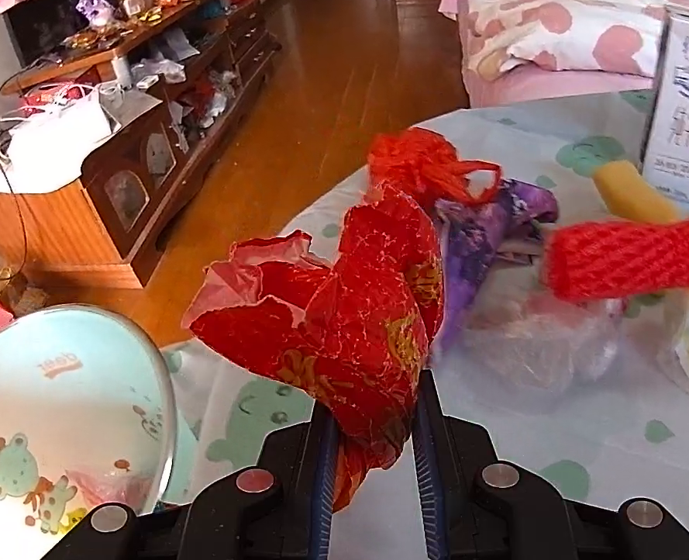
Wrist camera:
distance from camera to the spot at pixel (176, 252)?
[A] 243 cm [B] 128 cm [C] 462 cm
[B] 128 cm
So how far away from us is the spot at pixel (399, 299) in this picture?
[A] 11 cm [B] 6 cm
[A] 11 cm
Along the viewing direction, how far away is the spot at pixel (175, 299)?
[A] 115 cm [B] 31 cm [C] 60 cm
[A] 115 cm
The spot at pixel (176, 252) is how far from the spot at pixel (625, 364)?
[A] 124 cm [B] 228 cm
[A] 124 cm
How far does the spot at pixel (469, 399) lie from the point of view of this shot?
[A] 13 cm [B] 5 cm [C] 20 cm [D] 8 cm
[C] 20 cm
